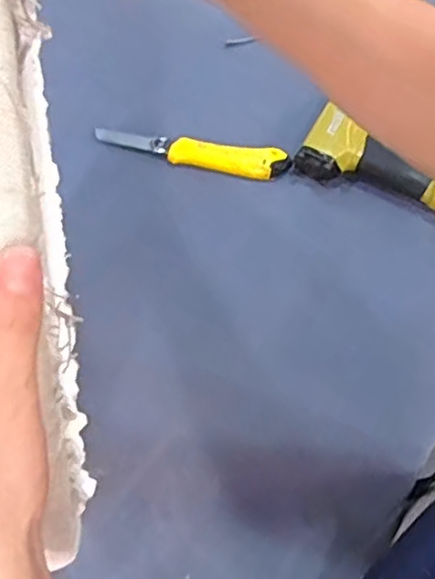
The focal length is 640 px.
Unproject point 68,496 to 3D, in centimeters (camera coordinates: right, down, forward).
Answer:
(-7.8, 10.9, 34.3)

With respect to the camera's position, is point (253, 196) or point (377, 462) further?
point (253, 196)

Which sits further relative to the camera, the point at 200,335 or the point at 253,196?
the point at 253,196

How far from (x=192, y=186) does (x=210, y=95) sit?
0.125 m

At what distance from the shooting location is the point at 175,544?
581 mm

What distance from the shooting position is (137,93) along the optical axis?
74.6 cm

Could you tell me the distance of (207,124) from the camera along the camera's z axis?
76.6cm

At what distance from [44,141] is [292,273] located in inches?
11.18

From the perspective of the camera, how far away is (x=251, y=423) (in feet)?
2.012

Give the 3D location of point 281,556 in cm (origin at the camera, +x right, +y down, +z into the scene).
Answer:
(5.8, 23.8, 58.2)

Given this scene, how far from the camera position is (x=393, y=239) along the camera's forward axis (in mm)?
686

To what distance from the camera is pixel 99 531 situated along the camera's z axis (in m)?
0.582

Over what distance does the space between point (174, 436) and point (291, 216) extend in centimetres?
26.4

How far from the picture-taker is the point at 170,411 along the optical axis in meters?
0.611

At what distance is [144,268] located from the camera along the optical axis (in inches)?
25.71

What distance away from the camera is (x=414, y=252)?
2.234 feet

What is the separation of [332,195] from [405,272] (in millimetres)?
115

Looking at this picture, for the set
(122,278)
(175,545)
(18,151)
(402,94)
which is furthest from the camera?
(122,278)

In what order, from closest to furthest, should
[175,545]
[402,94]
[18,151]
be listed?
[18,151], [402,94], [175,545]

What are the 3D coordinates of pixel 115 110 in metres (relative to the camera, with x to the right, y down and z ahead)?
(-0.121, -0.213, 0.752)

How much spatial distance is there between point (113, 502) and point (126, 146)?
15.00 inches

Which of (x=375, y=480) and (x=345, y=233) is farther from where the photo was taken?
(x=345, y=233)

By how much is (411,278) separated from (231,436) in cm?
25.4
